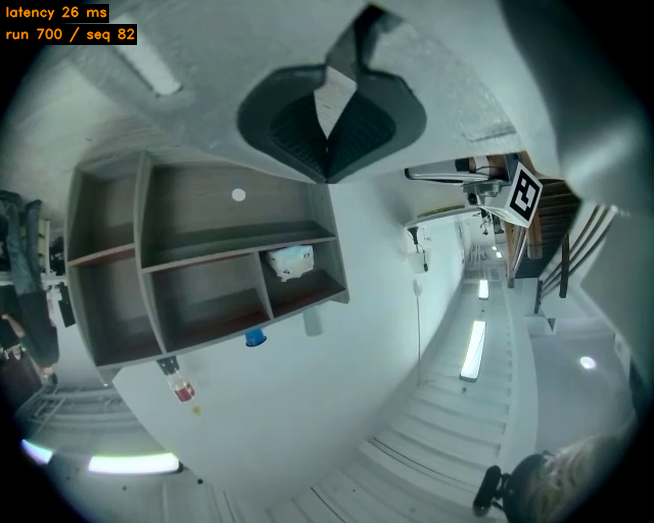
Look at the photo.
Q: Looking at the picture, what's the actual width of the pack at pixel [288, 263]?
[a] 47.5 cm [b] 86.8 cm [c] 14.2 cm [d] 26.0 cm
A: [c] 14.2 cm
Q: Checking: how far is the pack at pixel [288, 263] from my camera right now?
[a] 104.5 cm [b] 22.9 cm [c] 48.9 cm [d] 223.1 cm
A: [c] 48.9 cm
